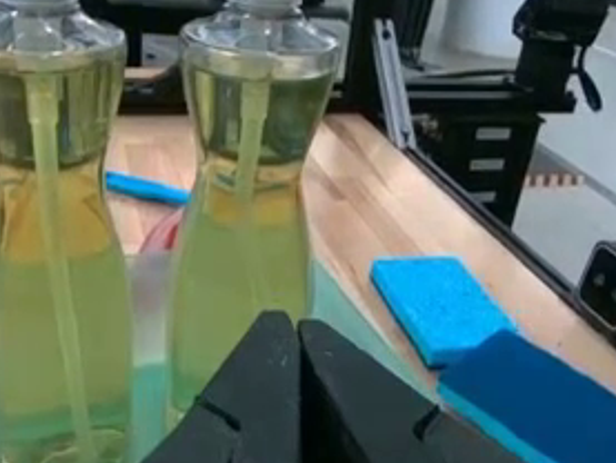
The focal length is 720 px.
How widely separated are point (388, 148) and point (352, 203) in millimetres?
122

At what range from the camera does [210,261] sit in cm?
29.7

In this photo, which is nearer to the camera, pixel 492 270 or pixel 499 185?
pixel 492 270

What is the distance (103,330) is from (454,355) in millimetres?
222

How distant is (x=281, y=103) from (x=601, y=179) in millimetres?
2637

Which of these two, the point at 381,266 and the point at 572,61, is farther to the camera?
the point at 572,61

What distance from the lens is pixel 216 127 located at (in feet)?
0.886

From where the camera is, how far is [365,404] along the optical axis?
0.077m

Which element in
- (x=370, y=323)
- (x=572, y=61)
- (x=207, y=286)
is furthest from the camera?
(x=572, y=61)

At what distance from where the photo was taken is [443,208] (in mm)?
609

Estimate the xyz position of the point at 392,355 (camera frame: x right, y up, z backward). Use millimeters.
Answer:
(48, -71, -425)

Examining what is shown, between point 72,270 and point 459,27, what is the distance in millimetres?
4307

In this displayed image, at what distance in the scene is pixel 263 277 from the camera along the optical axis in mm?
300

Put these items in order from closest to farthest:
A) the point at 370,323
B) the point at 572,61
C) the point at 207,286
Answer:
the point at 207,286 < the point at 370,323 < the point at 572,61

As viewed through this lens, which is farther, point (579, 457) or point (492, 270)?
point (492, 270)

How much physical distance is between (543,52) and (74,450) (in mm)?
767

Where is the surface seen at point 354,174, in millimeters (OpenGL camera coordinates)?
(39, 50, -647)

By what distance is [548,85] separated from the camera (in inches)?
35.44

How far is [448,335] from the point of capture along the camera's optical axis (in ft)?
1.424

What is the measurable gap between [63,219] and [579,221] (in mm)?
2345

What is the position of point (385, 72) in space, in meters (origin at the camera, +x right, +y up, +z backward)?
(0.080, 0.167, -0.767)

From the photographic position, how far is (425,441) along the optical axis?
0.069 m

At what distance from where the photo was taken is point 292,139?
27.6 cm
